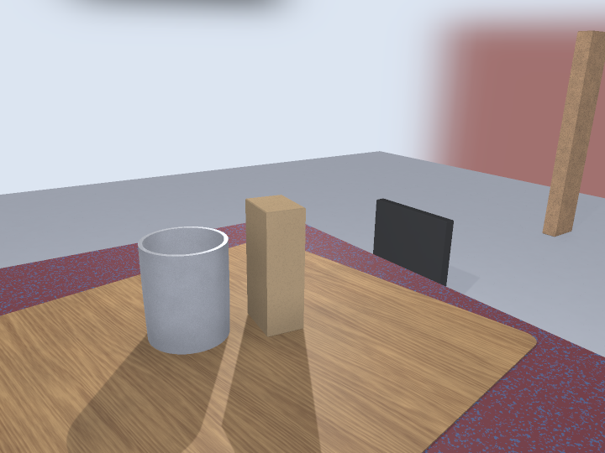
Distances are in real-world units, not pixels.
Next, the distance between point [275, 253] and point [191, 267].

7.0 cm

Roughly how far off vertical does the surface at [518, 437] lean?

90 degrees

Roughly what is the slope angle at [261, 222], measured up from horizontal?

90 degrees

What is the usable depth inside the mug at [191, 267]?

8.2 cm

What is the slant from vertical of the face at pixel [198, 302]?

1 degree

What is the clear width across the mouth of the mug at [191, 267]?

6.6 cm

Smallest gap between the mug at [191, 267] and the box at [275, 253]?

2.2 cm

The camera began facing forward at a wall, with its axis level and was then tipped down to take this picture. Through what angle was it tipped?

18 degrees

